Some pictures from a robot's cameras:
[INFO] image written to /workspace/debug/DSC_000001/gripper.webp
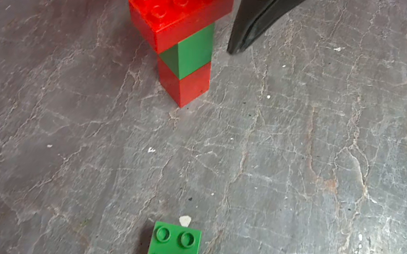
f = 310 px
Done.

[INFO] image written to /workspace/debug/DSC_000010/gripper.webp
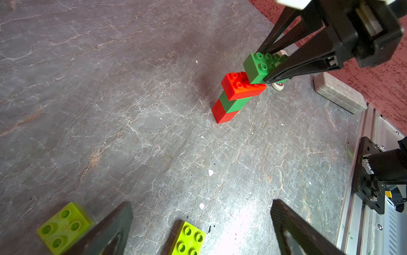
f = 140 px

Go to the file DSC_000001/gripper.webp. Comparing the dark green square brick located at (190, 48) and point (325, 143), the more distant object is point (325, 143).
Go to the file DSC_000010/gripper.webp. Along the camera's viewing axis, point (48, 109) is 0.20 metres out.
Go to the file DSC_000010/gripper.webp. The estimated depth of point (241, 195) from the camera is 0.24 metres.
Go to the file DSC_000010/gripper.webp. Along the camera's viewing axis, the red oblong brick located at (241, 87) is 0.20 metres out.
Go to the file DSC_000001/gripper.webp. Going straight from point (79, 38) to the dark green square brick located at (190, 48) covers 0.14 metres.
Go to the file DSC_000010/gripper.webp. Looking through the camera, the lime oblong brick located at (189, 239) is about 0.17 metres away.
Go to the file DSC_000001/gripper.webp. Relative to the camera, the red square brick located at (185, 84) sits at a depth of 0.25 metres.
